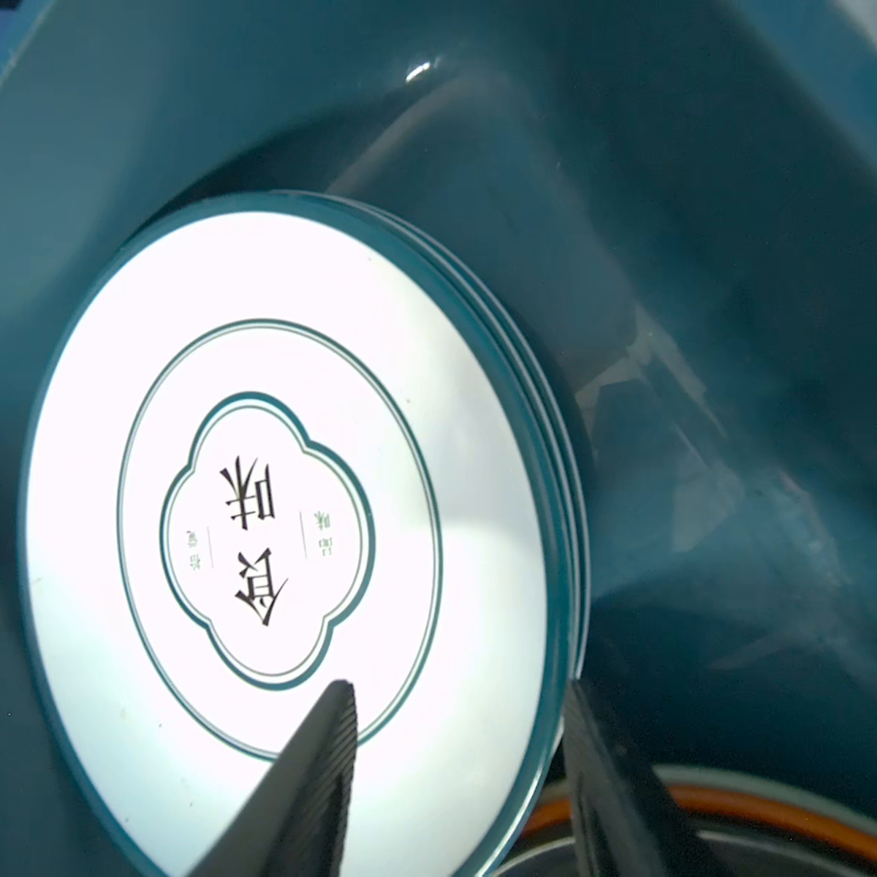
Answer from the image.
<question>I'm aiming for the white sunburst plate located at (287, 522): left or right from here?</question>
<answer>Left, judging by the image.</answer>
<question>How far is the white sunburst plate located at (287, 522) in front of your fingers, counting only the direction they point?</question>
<answer>About 49 mm along the axis.</answer>
<question>In the gripper frame, what's the up/down move from the current aim to the white sunburst plate located at (287, 522)?</question>
<answer>I'd say 5 mm up.</answer>
